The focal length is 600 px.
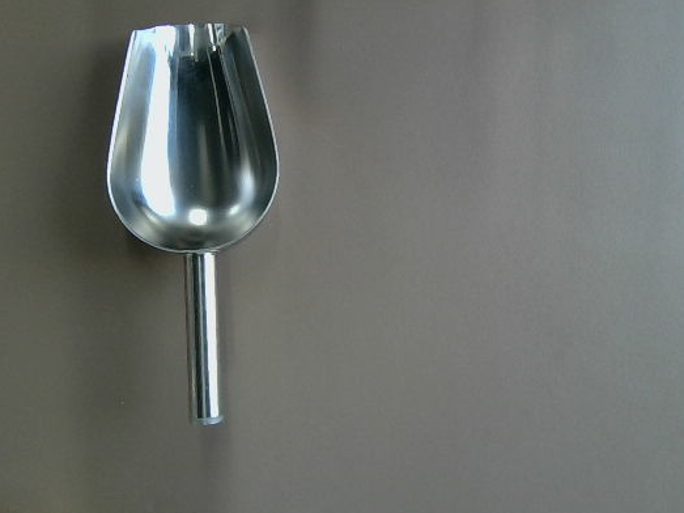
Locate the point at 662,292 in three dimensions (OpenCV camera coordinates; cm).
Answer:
(20.6, 2.3, 39.4)

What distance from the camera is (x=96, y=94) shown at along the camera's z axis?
0.372 meters

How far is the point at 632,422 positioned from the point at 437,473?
0.130 meters

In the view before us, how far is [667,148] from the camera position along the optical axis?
0.391 metres

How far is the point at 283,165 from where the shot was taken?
1.244 ft

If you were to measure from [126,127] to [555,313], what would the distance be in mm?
287

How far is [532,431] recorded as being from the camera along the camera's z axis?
0.393m

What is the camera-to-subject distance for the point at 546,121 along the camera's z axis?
387mm

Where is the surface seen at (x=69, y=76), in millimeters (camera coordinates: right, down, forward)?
(-169, -112, 370)

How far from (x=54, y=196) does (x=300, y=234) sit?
155 millimetres

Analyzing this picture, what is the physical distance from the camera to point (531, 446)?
393mm

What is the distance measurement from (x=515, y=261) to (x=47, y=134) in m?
0.305

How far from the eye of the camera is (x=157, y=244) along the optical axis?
332mm

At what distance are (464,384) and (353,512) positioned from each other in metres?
0.108

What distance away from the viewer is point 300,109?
37.8 cm

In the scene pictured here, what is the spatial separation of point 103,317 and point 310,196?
0.493ft

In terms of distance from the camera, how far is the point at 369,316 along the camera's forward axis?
38.5 cm

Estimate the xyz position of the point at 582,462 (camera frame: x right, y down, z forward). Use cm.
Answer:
(15.5, 13.3, 39.6)
